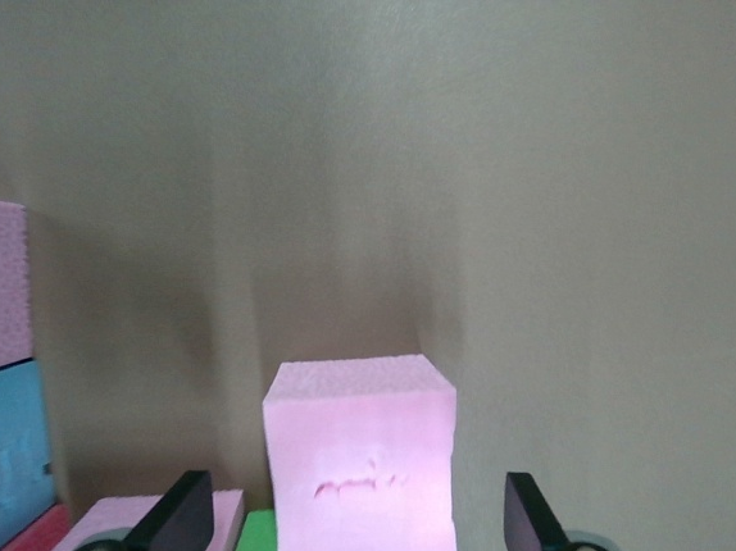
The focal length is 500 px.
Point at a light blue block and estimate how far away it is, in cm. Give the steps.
Pixel: (14, 481)
Edges: (15, 365), (15, 534)
Size in pixels = 534 − 365 = 169 px
Physical size ≈ 6.0 cm
Distance from the camera = focal length × physical size / size in pixels = 500 × 6.0 / 169 = 17.8 cm
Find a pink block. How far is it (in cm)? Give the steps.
Pixel: (358, 428)
Edges: (272, 477), (449, 466)
Size in pixels = √((449 − 272)² + (477 − 466)²) = 177 px
Physical size ≈ 5.3 cm
Distance from the camera = focal length × physical size / size in pixels = 500 × 5.3 / 177 = 15.0 cm
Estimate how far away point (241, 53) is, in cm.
19.2
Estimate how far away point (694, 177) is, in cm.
21.8
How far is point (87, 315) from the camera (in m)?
0.196
